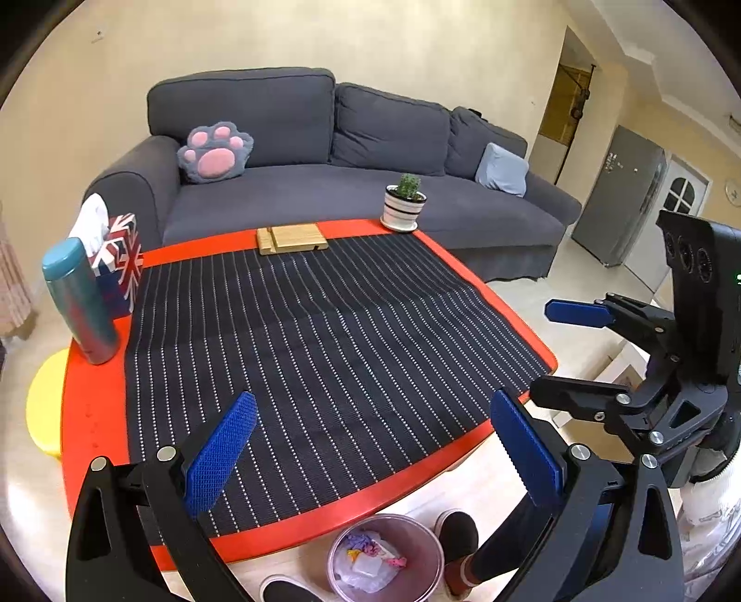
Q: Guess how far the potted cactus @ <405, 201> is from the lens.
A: It's 57.6 cm away.
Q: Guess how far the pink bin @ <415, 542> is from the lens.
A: It's 44.0 cm away.
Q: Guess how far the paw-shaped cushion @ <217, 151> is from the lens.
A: It's 75.1 cm away.
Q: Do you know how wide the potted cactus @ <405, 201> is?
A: About 8.4 cm across.
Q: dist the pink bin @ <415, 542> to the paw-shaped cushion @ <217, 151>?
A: roughly 123.4 cm
